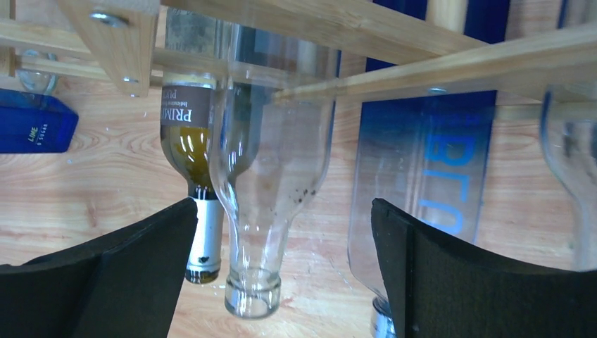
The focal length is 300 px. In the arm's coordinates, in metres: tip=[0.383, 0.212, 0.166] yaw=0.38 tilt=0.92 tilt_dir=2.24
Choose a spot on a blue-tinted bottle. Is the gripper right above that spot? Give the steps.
Blue-tinted bottle: pixel (38, 120)
Spot straight below the gripper: (283, 206)
Error right in the picture ≈ -0.352 m
Error up in the picture ≈ 0.075 m
Picture right, in the arm's axes = (cos(yaw), sin(yaw)) = (cos(0.38), sin(0.38)) = (0.929, 0.371)
Picture up, in the arm's axes = (-sin(yaw), cos(yaw)) = (-0.371, 0.929)
Move = error right × picture right + error up × picture up = -0.352 × (0.929, 0.371) + 0.075 × (-0.371, 0.929) = (-0.355, -0.061) m
Target = tip + move = (0.383, 0.212) + (-0.355, -0.061) = (0.028, 0.151) m
Length of the move = √((-0.355)² + (-0.061)²) = 0.360 m
Lined up (within 0.02 m)? 0.360 ≥ 0.02, so no
